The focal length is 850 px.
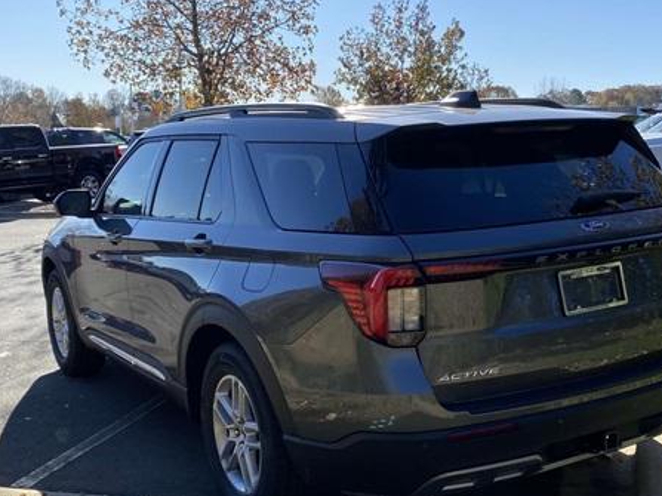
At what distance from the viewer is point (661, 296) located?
3412mm

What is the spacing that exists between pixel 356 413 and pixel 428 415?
0.91ft

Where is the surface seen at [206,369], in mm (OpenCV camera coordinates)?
(-585, 573, 4017)

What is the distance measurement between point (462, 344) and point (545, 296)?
1.25ft

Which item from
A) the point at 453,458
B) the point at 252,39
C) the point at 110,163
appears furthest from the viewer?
the point at 110,163

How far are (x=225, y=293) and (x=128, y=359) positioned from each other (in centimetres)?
161

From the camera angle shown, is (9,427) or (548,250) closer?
(548,250)

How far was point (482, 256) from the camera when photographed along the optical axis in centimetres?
298

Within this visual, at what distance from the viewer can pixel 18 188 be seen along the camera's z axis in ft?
68.8

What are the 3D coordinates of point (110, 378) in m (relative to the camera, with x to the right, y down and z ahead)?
(-1.64, 0.97, 6.37)

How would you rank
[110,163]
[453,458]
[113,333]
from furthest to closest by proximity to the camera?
[110,163], [113,333], [453,458]

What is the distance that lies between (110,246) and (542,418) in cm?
303

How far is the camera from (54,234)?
6316 millimetres

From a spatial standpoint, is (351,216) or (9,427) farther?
(9,427)

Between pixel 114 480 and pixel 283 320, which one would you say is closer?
pixel 283 320

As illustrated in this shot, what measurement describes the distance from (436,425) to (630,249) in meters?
1.07

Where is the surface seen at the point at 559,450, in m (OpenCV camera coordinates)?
(0.86, 0.76, 3.13)

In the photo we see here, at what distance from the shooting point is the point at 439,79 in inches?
991

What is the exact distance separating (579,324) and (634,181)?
2.74 feet

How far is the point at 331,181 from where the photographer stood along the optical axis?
11.0ft

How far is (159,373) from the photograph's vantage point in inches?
181

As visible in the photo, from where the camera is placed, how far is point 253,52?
61.5ft

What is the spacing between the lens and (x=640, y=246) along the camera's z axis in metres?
3.32
